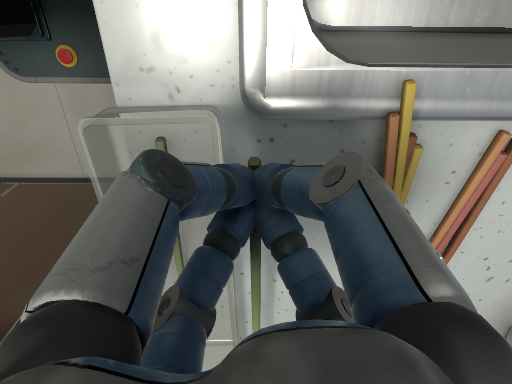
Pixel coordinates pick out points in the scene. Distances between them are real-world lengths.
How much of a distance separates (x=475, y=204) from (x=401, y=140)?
0.105 m

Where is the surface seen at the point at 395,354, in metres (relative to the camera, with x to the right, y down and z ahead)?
(0.015, 0.017, 0.031)

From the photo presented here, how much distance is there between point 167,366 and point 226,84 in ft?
0.556

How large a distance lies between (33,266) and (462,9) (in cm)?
93.8

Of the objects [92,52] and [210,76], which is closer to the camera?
[210,76]

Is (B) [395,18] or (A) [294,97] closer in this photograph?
(A) [294,97]

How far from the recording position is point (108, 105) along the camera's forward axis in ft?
3.267

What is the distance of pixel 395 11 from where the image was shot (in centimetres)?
34.6

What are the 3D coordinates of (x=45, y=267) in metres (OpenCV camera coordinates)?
(-0.501, 0.180, 0.699)

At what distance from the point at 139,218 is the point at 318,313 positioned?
90 mm

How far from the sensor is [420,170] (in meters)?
0.240

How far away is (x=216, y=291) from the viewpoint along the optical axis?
131mm

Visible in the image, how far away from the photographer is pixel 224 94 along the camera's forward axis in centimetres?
20.7

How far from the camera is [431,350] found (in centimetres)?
4.4

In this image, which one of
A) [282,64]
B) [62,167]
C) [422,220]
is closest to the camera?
[282,64]

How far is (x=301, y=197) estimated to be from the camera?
105 mm

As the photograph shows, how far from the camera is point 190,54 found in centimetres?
19.4

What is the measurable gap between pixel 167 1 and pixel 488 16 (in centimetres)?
38.4

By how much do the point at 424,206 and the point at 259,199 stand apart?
0.185 metres

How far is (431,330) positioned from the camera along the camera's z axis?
1.81 inches

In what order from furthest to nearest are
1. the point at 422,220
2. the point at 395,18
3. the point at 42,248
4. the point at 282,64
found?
the point at 42,248 > the point at 395,18 > the point at 422,220 > the point at 282,64

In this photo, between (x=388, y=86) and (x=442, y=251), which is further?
(x=442, y=251)

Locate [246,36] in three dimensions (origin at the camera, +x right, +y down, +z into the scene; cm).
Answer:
(-0.6, -9.8, 18.5)
